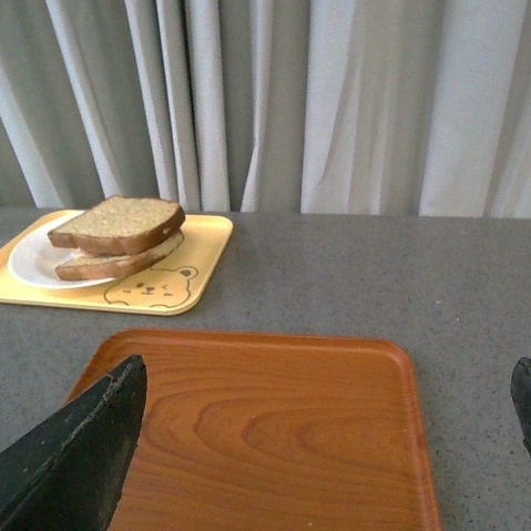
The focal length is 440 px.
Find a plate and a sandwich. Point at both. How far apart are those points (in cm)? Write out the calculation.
Plate: at (32, 262), depth ≈ 56.5 cm
Sandwich: at (121, 236), depth ≈ 49.9 cm
Gap across the image ≈ 14.4 cm
Depth gap = 56.5 − 49.9 = 6.6 cm
Total distance = √(gap across the image² + depth gap²) = √(14.4² + 6.6²) = 15.8 cm
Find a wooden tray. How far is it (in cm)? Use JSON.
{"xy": [272, 431], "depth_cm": 36.7}
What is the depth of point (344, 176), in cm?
64.6
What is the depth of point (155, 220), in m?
0.532
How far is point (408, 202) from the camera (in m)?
0.690
